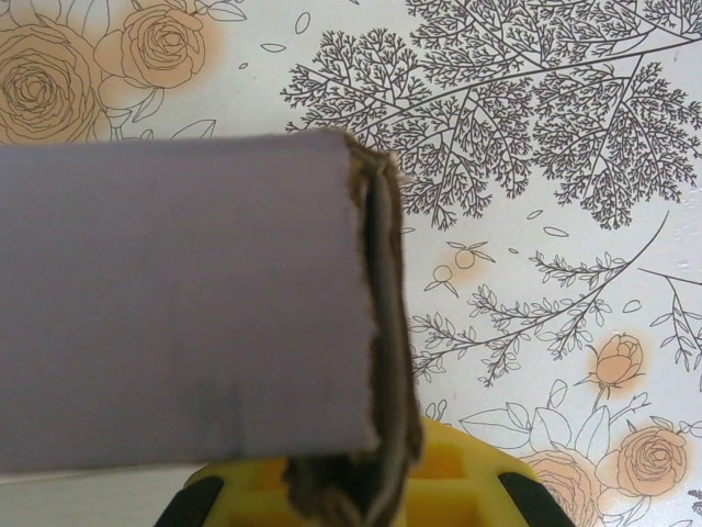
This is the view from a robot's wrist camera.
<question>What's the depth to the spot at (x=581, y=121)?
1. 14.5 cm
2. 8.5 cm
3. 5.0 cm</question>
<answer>1.</answer>
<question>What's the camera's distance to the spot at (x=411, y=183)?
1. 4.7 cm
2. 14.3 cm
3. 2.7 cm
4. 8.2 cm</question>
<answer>2.</answer>
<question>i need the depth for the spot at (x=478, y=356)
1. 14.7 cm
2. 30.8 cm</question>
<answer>1.</answer>
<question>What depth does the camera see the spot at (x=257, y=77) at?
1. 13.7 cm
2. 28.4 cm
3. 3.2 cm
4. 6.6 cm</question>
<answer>1.</answer>
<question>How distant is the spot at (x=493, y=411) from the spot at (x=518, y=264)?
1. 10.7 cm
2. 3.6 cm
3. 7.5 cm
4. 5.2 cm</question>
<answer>4.</answer>
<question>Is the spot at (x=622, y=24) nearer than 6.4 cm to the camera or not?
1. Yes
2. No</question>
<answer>2.</answer>
